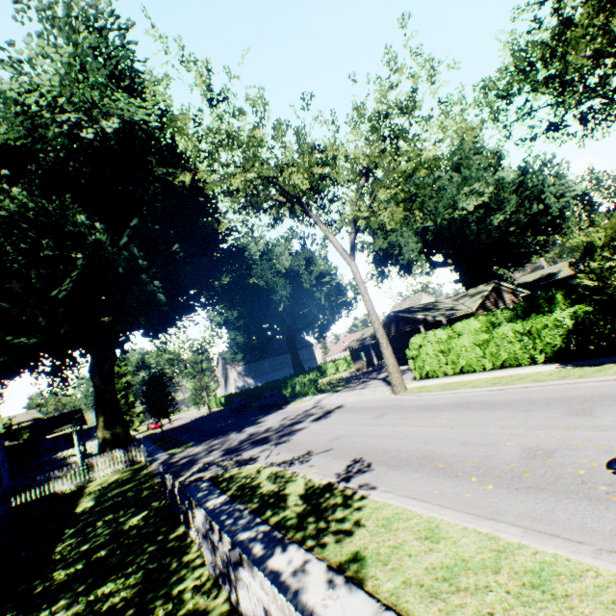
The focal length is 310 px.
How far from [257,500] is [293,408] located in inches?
732

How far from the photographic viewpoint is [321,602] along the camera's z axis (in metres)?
2.51

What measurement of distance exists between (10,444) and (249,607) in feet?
115

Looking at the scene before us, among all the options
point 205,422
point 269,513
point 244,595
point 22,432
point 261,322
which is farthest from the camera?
point 261,322

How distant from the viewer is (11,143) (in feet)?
49.1

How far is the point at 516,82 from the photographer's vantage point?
733 inches

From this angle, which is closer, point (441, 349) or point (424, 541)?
point (424, 541)

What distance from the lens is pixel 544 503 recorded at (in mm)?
5324

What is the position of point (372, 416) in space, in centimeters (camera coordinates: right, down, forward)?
(321, 543, 1545)

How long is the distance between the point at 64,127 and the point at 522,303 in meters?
31.7

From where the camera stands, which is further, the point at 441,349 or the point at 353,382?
the point at 353,382

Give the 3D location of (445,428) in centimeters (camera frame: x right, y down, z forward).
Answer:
(465, 410, 1045)

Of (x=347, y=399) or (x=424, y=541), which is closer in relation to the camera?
(x=424, y=541)

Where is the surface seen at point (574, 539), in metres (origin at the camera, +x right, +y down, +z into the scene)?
(3.81, 3.32, 4.41)

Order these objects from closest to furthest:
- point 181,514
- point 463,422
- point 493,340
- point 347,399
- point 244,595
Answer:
point 244,595
point 181,514
point 463,422
point 493,340
point 347,399

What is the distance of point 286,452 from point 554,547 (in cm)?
1079

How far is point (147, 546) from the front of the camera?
8.57m

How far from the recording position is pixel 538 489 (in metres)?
5.75

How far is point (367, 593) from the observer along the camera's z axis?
4461 millimetres

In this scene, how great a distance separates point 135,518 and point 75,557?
6.72 feet

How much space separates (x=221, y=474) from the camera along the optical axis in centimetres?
1312

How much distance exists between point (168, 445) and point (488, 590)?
98.7 ft

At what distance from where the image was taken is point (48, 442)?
174 feet
